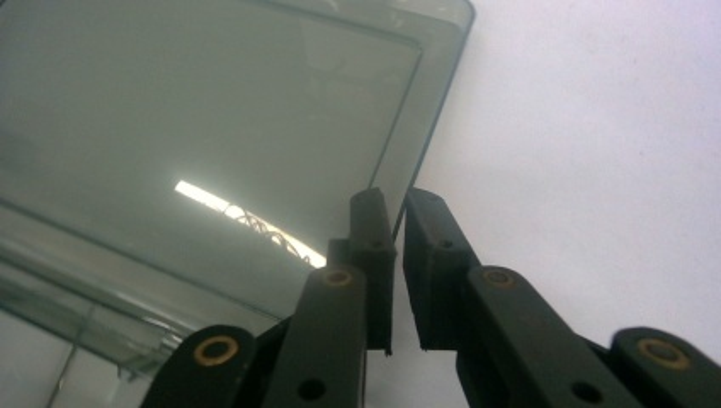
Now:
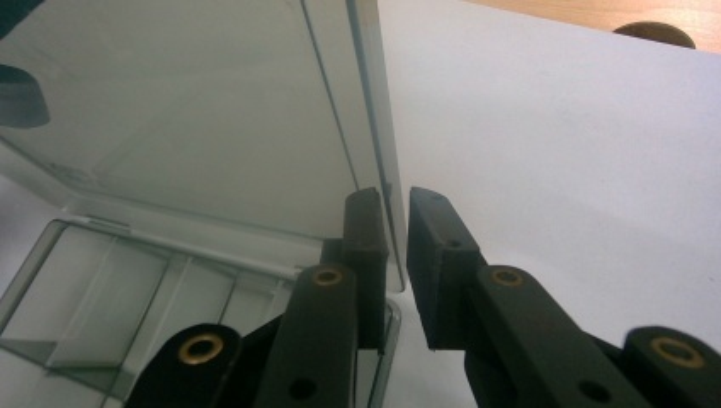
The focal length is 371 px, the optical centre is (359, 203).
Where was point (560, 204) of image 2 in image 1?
[581, 192]
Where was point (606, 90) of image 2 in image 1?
out of view
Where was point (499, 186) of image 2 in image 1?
[491, 164]
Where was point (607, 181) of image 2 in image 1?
[650, 150]
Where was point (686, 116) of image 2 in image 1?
out of view
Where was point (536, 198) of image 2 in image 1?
[546, 182]
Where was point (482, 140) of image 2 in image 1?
[463, 86]
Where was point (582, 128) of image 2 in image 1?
[616, 60]
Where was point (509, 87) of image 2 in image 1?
out of view
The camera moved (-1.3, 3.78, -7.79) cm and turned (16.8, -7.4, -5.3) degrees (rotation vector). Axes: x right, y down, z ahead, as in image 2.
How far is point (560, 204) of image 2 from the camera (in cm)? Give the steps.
In image 1: (581, 192)
Lens distortion: small
With the camera's turn undone = (581, 192) rotated by (-16.8, 7.4, 5.3) degrees = (659, 334)
Parallax in y = 334 - 204 = 130 px
Pixels from centre = 334 - 203 = 131 px
Depth = (focal length × move down - pixels from centre × move ahead) / parallax = (371 × 3.78 - 131 × (-7.79)) / 130 = (1402.38 - (-1020.49)) / 130 = 2422.87 / 130 = 18.6 cm
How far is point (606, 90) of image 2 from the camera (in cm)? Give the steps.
In image 1: out of view, so can't triangulate
Depth ≈ 20.8 cm
